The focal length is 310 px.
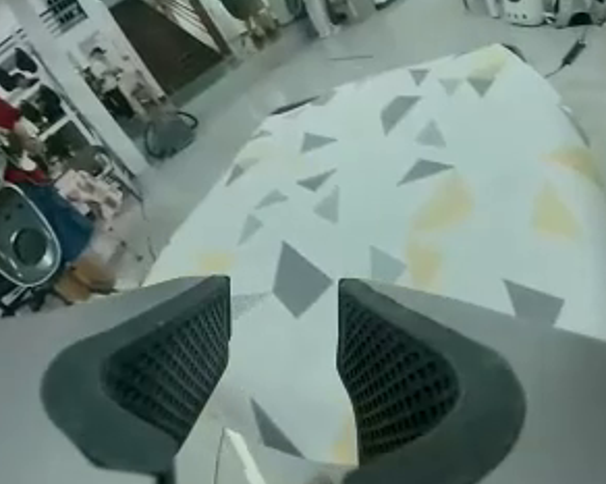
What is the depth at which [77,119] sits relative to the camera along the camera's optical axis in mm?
2533

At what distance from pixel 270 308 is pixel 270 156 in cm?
34.7

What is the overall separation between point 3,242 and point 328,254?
1.377 meters

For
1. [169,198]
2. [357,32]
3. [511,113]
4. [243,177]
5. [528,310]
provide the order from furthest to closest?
[357,32]
[169,198]
[243,177]
[511,113]
[528,310]

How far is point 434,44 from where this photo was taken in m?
2.013

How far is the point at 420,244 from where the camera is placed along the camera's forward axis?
1.160ft

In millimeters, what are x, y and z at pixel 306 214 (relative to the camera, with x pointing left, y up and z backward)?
(-5, 39, -476)

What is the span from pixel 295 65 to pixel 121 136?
229.5 centimetres

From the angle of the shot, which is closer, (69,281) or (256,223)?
(256,223)

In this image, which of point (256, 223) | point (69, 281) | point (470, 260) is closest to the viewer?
point (470, 260)

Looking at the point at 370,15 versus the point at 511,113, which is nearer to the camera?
the point at 511,113

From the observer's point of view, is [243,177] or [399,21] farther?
[399,21]

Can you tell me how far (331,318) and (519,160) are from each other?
0.288 meters

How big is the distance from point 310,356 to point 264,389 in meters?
0.060

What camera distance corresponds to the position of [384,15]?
305.6 centimetres

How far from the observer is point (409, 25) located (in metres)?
2.472

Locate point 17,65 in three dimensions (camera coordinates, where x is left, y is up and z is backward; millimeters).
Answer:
(2639, 1365, -1904)

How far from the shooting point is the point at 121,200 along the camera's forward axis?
1.968 m

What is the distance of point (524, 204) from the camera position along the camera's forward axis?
1.017 feet

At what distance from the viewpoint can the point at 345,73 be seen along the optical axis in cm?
250.4

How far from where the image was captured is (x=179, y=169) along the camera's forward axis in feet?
9.530

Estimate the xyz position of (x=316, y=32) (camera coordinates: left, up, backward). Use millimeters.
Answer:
(-233, 2929, -3777)

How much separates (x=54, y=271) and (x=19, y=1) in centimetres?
324.9
